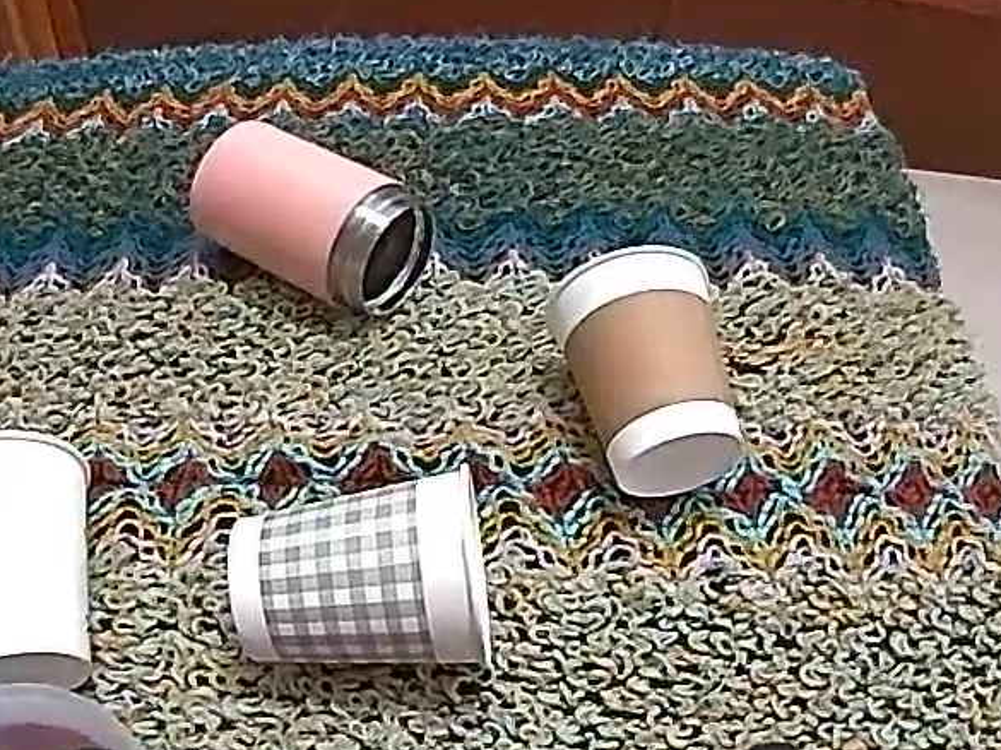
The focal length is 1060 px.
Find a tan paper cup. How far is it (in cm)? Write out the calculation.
Position in the image: (637, 319)
Opposite edges: (610, 253), (704, 483)
Span in the image = √((704 - 610)² + (483 - 253)²) = 248 px
Real span ≈ 9.9 cm
Depth = focal length · real span / span in the image = 1060 · 9.9 / 248 = 42.3 cm
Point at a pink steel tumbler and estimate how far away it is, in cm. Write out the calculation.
Position in the image: (284, 202)
Opposite edges: (282, 280), (339, 155)
Span in the image = √((339 - 282)² + (280 - 155)²) = 137 px
Real span ≈ 6.2 cm
Depth = focal length · real span / span in the image = 1060 · 6.2 / 137 = 48.0 cm
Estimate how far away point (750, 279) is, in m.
0.502
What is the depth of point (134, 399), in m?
0.469
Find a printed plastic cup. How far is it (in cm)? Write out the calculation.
Position in the image: (380, 574)
Opposite edges: (231, 597), (482, 565)
Span in the image = √((482 - 231)² + (597 - 565)²) = 253 px
Real span ≈ 8.6 cm
Depth = focal length · real span / span in the image = 1060 · 8.6 / 253 = 36.0 cm
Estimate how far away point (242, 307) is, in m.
0.497
